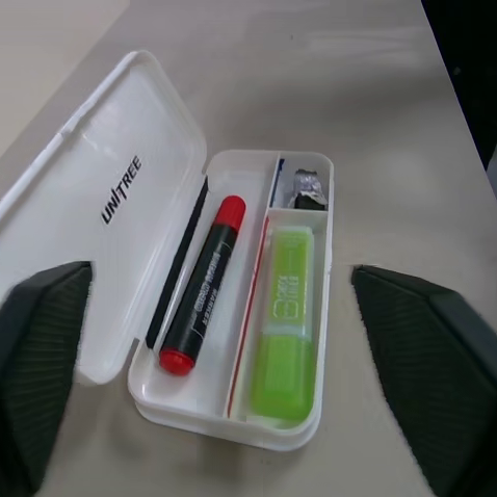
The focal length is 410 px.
How broad is the red-capped black marker located at (183,340) in m?
=> 0.017
Between the lid and the black strip located at (169,285), which is nearer the lens?
=> lid
Where along the depth axis is the red-capped black marker located at (183,340), counting from the camera in m?
=> 0.214
How distant is the lid located at (105,198) from the red-capped black marker located at (183,340) in m?
=> 0.083
